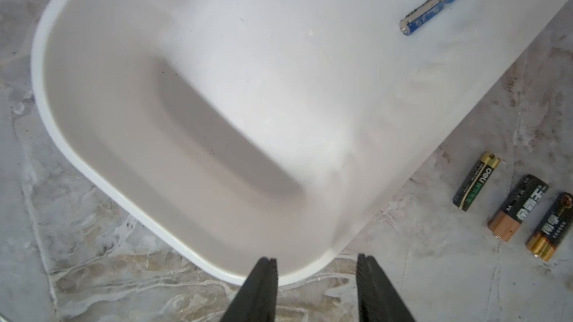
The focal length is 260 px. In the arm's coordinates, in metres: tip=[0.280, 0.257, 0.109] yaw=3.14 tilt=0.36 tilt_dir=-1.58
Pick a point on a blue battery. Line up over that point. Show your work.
Blue battery: at (432, 7)
Where the gripper would land: (319, 186)
Error right in the picture ~ 0.074 m
Error up in the picture ~ 0.115 m
Picture right, in the arm's axes = (cos(yaw), sin(yaw)) = (cos(3.14), sin(3.14)) = (-1.000, 0.002)
Picture up, in the arm's axes = (-sin(yaw), cos(yaw)) = (-0.002, -1.000)
Move = error right * picture right + error up * picture up = 0.074 * (-1.000, 0.002) + 0.115 * (-0.002, -1.000) = (-0.074, -0.115) m
Target = tip + move = (0.280, 0.257) + (-0.074, -0.115) = (0.206, 0.142) m
Length of the move = sqrt((-0.074)**2 + (-0.115)**2) = 0.137 m
Lined up before the move (within 0.02 m)? 0.137 >= 0.02, so no
